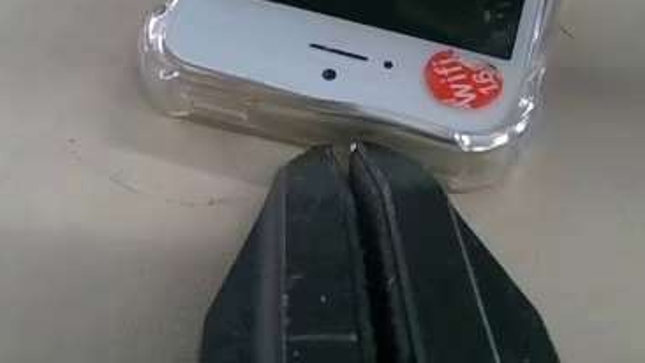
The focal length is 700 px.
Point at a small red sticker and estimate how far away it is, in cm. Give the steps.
Pixel: (460, 80)
Endpoints: (425, 69), (500, 94)
Size in pixels = sqrt((500 - 425)^2 + (94 - 69)^2) = 79 px
Physical size ≈ 1.1 cm
Distance from the camera = focal length * physical size / size in pixels = 700 * 1.1 / 79 = 9.7 cm
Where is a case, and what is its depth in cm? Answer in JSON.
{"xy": [467, 159], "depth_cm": 9.5}
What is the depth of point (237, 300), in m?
0.073
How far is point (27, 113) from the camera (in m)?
0.110
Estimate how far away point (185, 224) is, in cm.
9.5
